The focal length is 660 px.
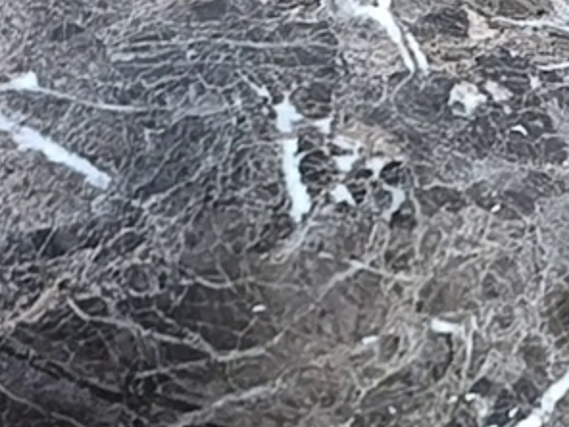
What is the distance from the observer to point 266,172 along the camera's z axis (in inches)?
7.44

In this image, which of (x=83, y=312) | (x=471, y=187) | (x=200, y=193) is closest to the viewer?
(x=83, y=312)

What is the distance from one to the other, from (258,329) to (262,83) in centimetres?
7.6

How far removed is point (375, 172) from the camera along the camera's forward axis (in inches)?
7.83

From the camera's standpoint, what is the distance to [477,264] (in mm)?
196

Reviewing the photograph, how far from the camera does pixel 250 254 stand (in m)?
0.178

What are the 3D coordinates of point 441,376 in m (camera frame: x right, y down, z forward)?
(0.044, 0.046, 0.179)

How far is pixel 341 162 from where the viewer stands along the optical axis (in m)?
0.197

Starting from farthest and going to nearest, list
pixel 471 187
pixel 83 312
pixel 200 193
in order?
1. pixel 471 187
2. pixel 200 193
3. pixel 83 312

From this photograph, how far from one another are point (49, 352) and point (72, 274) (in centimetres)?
2.1

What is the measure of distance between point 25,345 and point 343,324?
8.4 centimetres

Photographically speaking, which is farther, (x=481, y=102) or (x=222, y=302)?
(x=481, y=102)

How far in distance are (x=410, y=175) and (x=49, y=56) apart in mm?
116

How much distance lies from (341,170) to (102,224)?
7.1 cm

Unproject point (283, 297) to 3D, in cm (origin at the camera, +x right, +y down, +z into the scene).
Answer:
(0.0, 2.2, 17.6)

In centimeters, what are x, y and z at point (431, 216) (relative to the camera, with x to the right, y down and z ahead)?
(4.5, 0.1, 19.8)

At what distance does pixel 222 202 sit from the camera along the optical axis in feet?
0.597

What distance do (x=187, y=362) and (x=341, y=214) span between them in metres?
0.062

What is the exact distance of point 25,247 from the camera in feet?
0.535

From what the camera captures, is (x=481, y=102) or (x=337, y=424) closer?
(x=337, y=424)

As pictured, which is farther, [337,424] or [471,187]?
[471,187]

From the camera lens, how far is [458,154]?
0.689ft

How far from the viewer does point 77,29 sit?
7.52 inches
